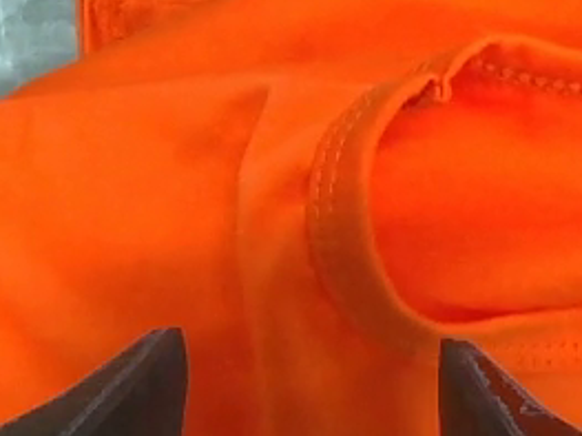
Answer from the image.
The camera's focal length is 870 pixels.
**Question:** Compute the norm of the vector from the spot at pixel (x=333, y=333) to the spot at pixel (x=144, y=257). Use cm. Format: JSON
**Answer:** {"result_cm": 4.6}

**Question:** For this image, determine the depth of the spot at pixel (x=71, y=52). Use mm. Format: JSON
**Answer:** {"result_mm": 292}

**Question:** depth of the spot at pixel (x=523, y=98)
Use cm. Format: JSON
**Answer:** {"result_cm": 16.2}

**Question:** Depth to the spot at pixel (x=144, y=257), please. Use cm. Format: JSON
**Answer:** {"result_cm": 19.1}

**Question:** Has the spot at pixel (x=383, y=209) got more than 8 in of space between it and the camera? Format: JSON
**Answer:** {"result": false}

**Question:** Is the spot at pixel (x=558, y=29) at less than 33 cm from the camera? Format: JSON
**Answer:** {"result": true}

